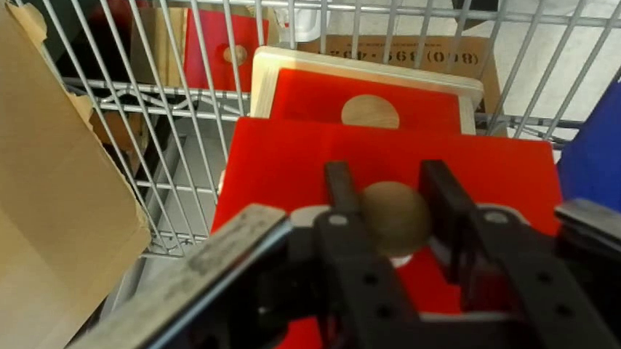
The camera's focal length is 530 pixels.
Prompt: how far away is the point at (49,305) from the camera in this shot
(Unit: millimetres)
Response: Roughly 471 millimetres.

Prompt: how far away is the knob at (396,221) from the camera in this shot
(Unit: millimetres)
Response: Roughly 160 millimetres.

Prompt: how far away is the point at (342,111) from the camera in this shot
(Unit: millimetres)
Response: Roughly 299 millimetres.

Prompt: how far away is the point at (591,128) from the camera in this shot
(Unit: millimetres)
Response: Roughly 338 millimetres.

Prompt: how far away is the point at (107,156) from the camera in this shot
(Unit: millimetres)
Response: Roughly 468 millimetres.

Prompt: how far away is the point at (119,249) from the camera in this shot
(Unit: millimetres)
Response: Roughly 527 millimetres.

